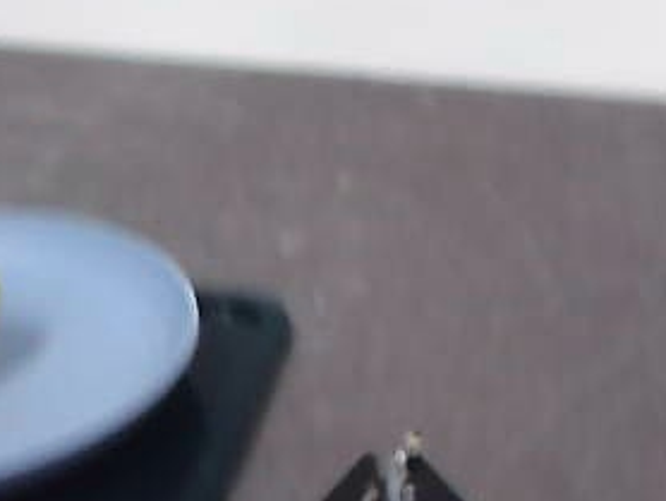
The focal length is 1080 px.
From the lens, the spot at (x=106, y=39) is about 82.3 cm away.
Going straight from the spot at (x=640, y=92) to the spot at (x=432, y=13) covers 16.2 cm.
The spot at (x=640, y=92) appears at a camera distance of 77.9 cm.
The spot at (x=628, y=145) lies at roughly 69.0 cm from the camera.
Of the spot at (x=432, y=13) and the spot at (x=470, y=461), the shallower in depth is the spot at (x=470, y=461).
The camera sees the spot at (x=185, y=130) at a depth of 68.1 cm.
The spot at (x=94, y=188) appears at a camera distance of 60.3 cm.
